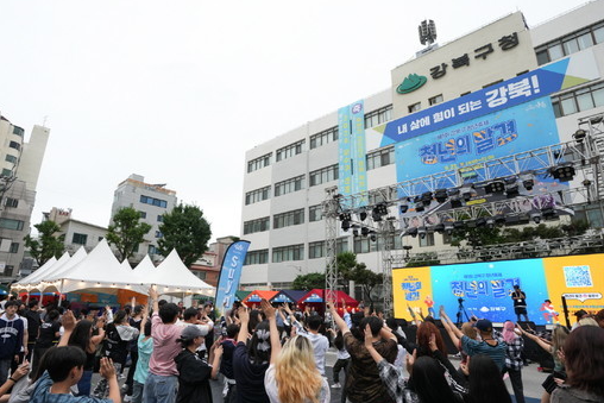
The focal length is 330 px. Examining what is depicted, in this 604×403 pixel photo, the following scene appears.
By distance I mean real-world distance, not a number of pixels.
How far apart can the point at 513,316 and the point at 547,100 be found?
36.9ft

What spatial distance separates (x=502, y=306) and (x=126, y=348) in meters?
14.9

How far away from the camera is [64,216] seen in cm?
4828

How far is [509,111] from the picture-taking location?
18.1 meters

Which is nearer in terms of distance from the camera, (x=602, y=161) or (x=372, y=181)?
(x=602, y=161)

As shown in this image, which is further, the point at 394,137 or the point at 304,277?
the point at 304,277

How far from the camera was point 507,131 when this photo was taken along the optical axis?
1802cm

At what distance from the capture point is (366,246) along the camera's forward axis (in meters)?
27.1

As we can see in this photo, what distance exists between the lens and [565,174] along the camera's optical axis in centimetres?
1180

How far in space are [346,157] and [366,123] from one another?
366 cm

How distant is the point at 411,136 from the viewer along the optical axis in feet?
70.2

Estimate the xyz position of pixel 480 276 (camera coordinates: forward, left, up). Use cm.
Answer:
(1547, -846, -356)

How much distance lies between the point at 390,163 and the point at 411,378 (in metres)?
25.7

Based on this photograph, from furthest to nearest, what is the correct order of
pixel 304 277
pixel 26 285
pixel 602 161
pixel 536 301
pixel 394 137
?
1. pixel 304 277
2. pixel 394 137
3. pixel 26 285
4. pixel 536 301
5. pixel 602 161

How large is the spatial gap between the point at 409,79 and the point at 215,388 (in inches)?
1080

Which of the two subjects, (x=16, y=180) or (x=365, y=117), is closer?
(x=365, y=117)

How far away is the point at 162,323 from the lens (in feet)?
13.8

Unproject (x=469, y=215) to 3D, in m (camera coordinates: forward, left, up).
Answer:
(16.49, -8.35, -0.74)

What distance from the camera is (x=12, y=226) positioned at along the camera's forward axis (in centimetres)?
3469

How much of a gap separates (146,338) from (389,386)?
4.11 meters

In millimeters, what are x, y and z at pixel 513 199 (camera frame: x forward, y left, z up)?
(14778, -9412, 84)

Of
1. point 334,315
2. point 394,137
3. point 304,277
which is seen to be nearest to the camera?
point 334,315

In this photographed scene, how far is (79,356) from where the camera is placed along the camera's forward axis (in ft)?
6.95
